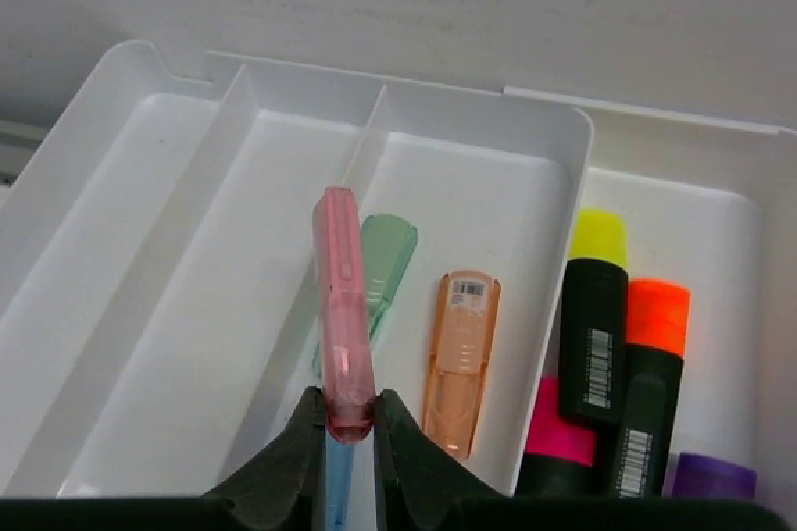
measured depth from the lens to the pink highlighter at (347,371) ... 14 centimeters
